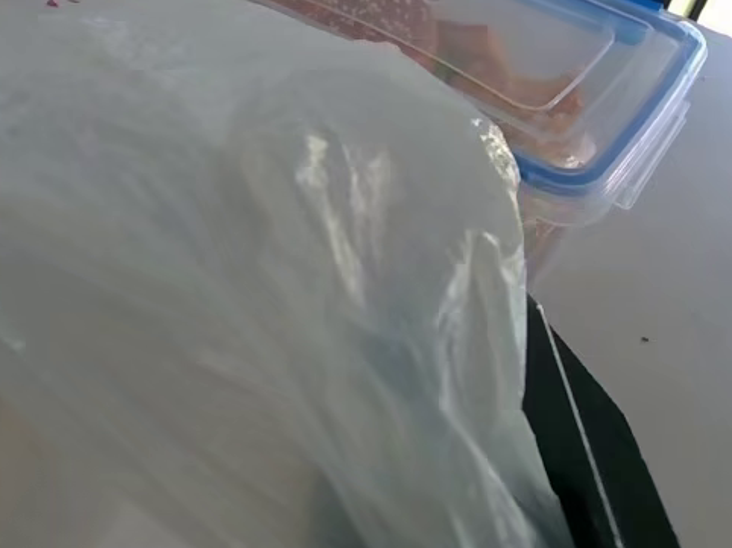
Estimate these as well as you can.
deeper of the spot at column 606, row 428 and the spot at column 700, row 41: the spot at column 700, row 41
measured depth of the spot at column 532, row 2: 10.5 inches
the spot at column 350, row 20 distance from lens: 9.8 inches
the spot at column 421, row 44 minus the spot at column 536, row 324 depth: 6.6 inches
